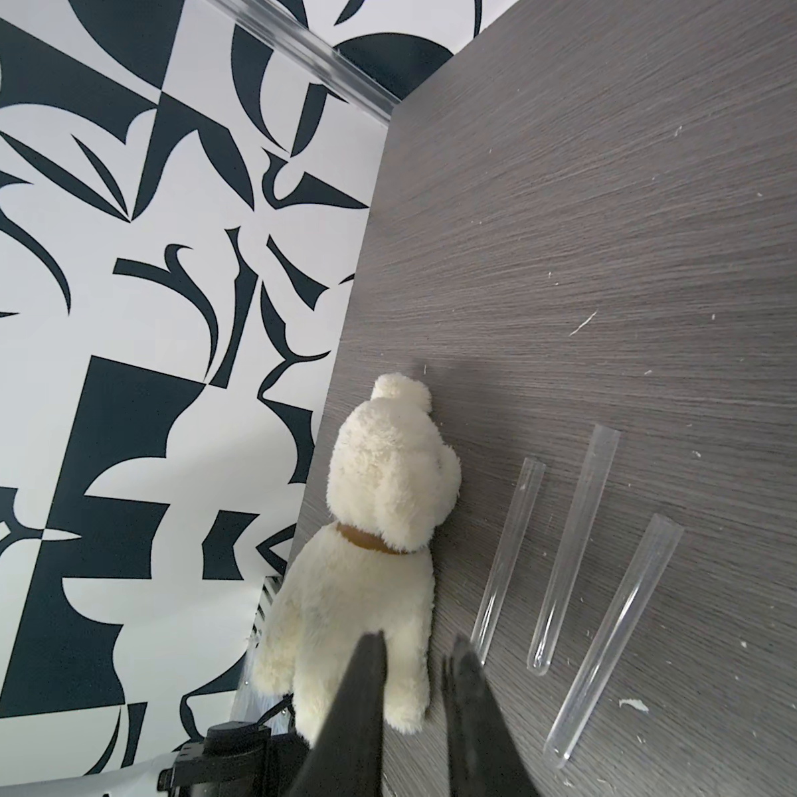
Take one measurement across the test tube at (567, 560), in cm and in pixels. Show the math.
Real span ≈ 15.6 cm
Opposite edges: (534, 673), (608, 427)
Apparent span = √((608 − 534)² + (673 − 427)²) = 257 px
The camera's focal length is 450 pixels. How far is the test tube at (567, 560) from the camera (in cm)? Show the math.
Depth = focal length × real span / apparent span = 450 × 15.6 / 257 = 27.3 cm
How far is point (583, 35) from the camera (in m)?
0.384
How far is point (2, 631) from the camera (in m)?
0.521
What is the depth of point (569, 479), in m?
0.300
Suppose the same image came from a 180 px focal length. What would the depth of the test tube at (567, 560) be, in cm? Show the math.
Depth = focal length × real span / apparent span = 180 × 15.6 / 257 = 10.9 cm
